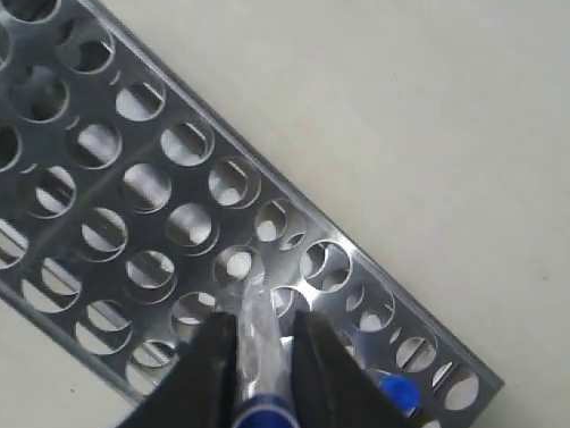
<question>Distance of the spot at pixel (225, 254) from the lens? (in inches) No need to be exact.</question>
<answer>9</answer>
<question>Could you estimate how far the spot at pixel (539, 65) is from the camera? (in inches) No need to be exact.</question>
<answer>14</answer>
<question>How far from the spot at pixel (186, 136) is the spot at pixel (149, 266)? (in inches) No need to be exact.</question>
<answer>2</answer>
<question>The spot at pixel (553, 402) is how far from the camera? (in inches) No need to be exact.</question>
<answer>14</answer>
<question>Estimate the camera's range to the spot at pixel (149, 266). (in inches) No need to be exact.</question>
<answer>9</answer>
